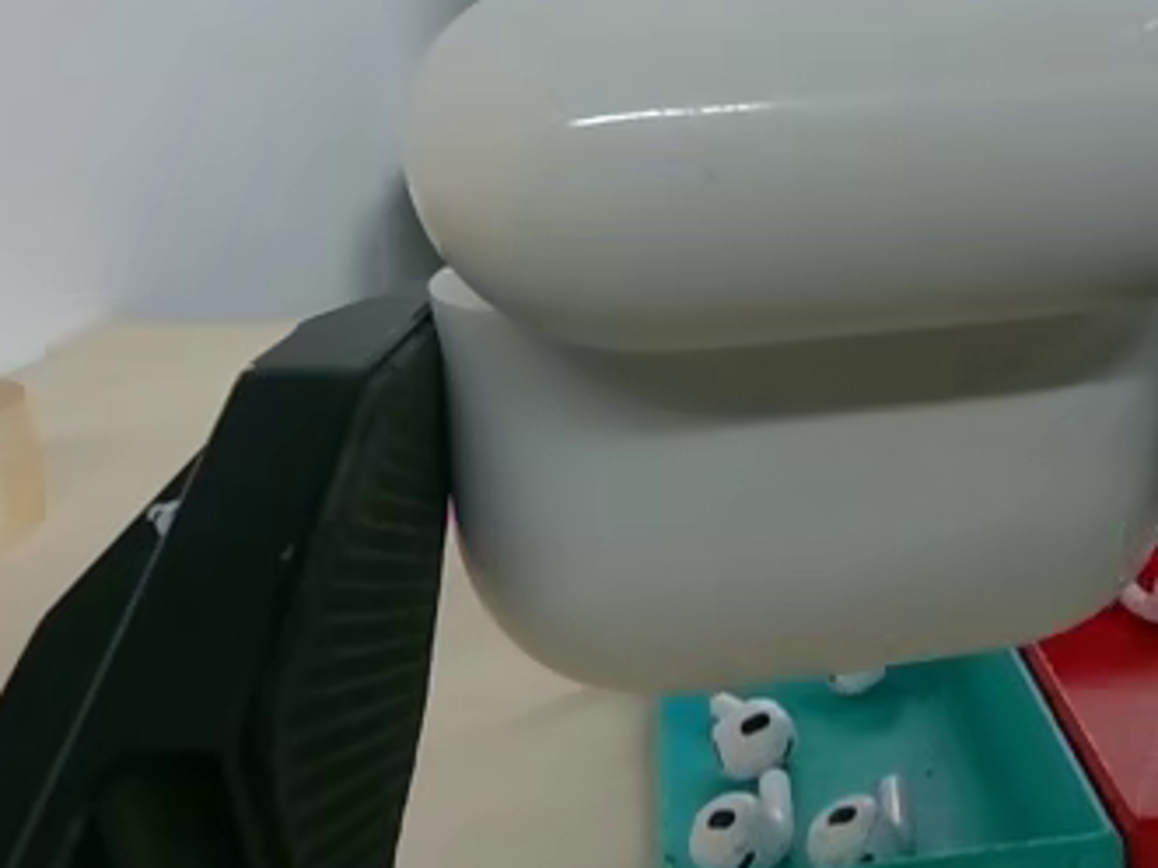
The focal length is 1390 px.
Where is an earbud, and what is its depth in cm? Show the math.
Pixel: (743, 834)
Edge pixels: (694, 824), (792, 824)
Apparent size = 792 − 694 = 98 px
True size ≈ 2.0 cm
Depth = focal length × true size / apparent size = 1390 × 2.0 / 98 = 28.4 cm
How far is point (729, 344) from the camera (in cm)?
8.9
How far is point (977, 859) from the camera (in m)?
0.212
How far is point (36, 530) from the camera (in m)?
0.507
